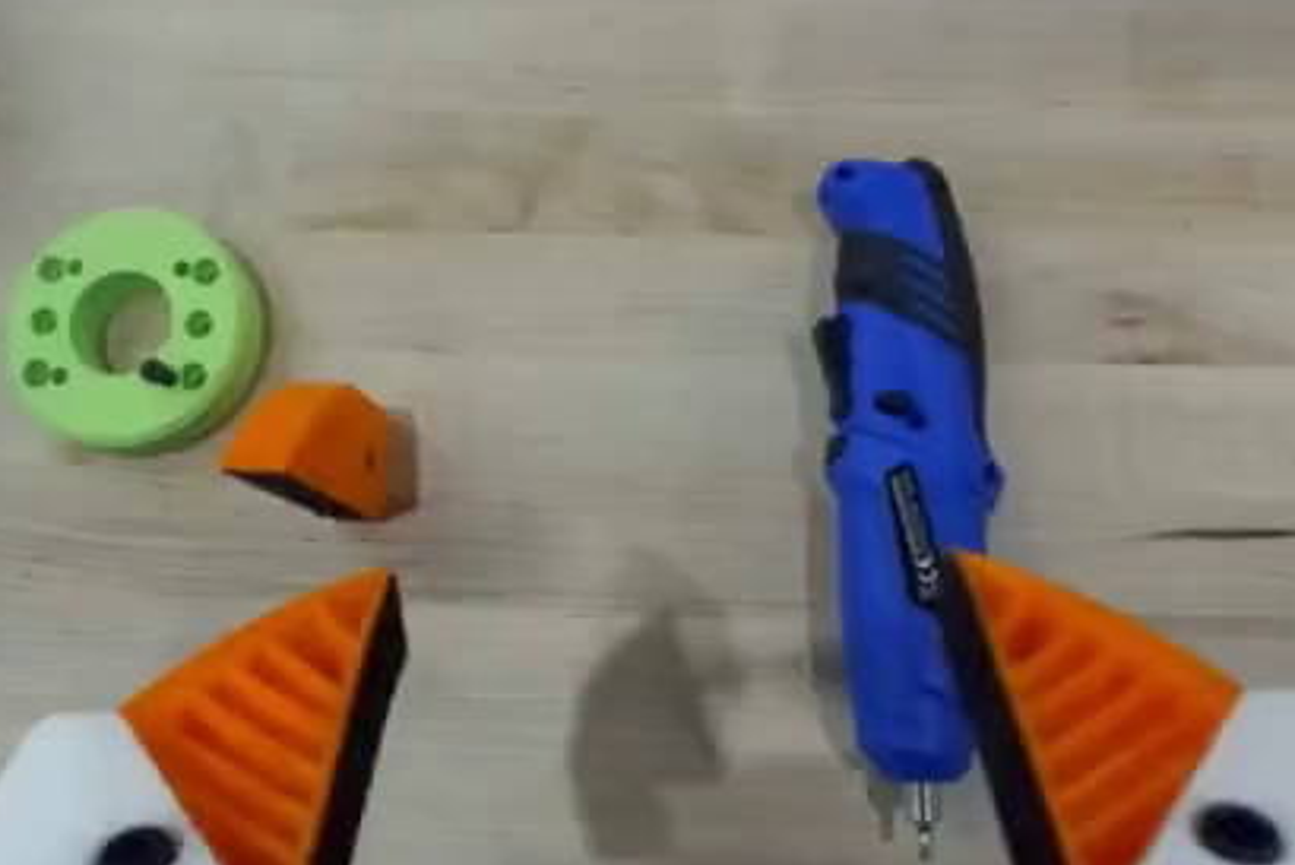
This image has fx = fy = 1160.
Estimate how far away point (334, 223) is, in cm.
43.0
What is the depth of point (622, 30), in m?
0.434
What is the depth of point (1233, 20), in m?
0.418
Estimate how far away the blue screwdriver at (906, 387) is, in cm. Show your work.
Actual size: about 20.0 cm
Endpoints: (886, 163), (943, 785)
Size in the image = sqrt((943 - 886)^2 + (785 - 163)^2) = 625 px
Distance from the camera = focal length * actual size / size in the image = 1160 * 20.0 / 625 = 37.1 cm
